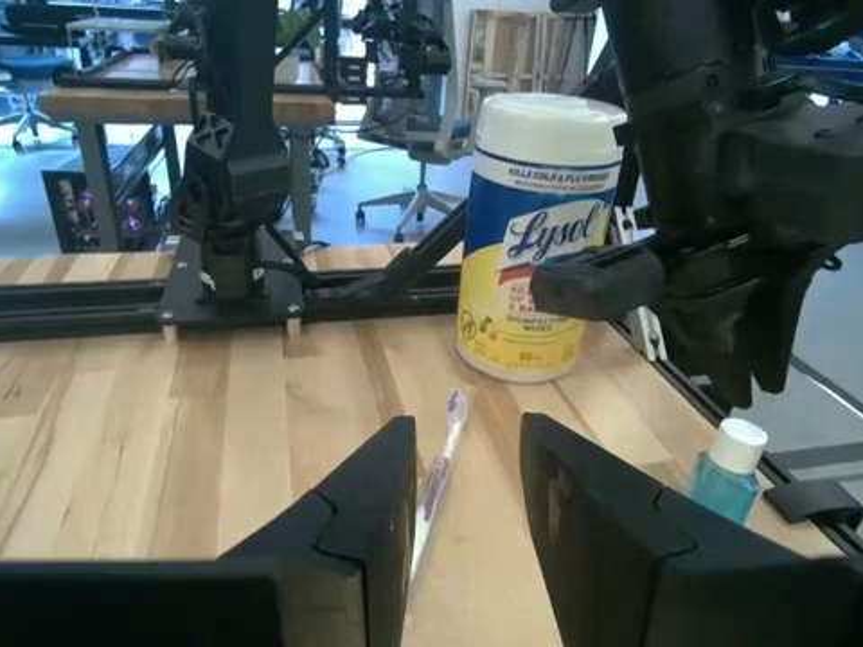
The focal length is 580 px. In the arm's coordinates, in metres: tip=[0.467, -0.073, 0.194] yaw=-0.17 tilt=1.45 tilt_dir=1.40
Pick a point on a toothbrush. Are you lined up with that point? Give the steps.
Toothbrush: at (459, 405)
Spot straight below the gripper: below the picture
Error right in the picture ≈ 0.025 m
Error up in the picture ≈ 0.269 m
Picture right, in the arm's axes = (cos(yaw), sin(yaw)) = (cos(-0.17), sin(-0.17)) = (0.986, -0.169)
Picture up, in the arm's axes = (-sin(yaw), cos(yaw)) = (0.169, 0.986)
Move = error right × picture right + error up × picture up = 0.025 × (0.986, -0.169) + 0.269 × (0.169, 0.986) = (0.070, 0.261) m
Target = tip + move = (0.467, -0.073) + (0.070, 0.261) = (0.537, 0.188) m
Distance to move = √(0.070² + 0.261²) = 0.270 m
Lined up (within 0.02 m)? 0.270 ≥ 0.02, so no
